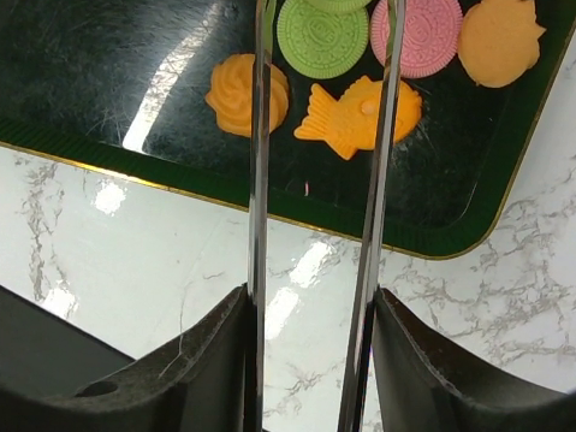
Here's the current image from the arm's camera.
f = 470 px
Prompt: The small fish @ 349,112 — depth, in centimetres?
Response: 23.2 centimetres

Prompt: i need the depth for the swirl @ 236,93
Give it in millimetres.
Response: 234 millimetres

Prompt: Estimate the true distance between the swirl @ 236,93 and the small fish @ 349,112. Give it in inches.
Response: 2.2 inches

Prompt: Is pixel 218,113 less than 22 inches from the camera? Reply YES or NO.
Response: YES

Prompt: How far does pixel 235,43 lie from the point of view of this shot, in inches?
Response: 9.5 inches

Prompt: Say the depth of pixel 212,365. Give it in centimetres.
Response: 9.0 centimetres

